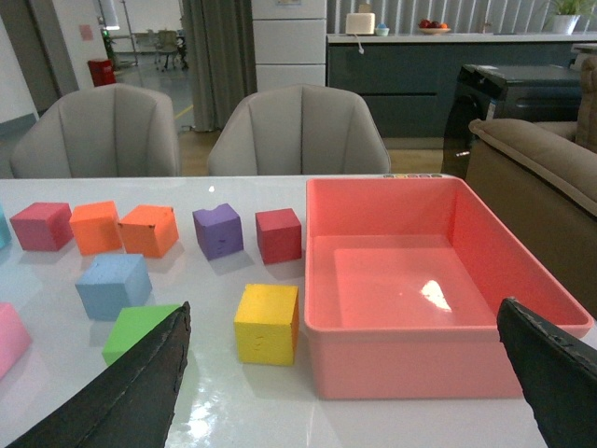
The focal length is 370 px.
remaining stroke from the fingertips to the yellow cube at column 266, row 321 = 20.1 cm.
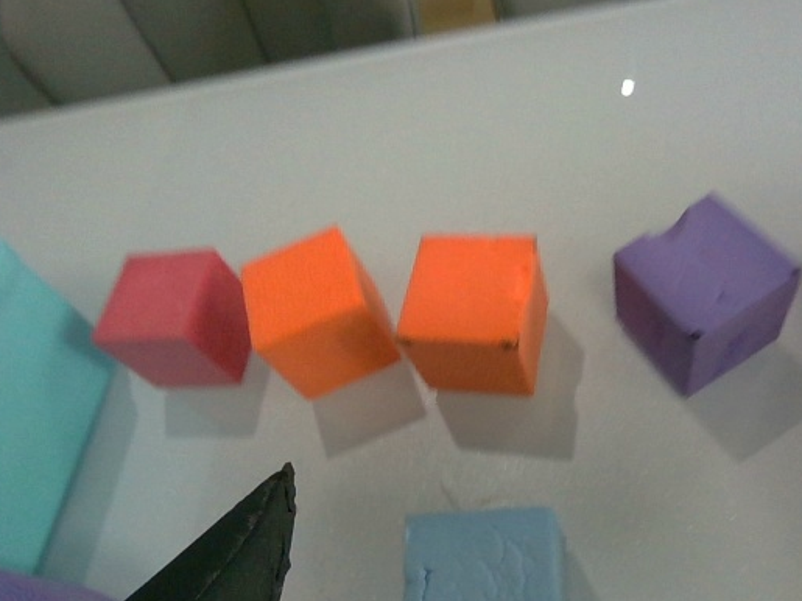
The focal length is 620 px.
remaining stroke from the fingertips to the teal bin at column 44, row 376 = 21.9 cm.
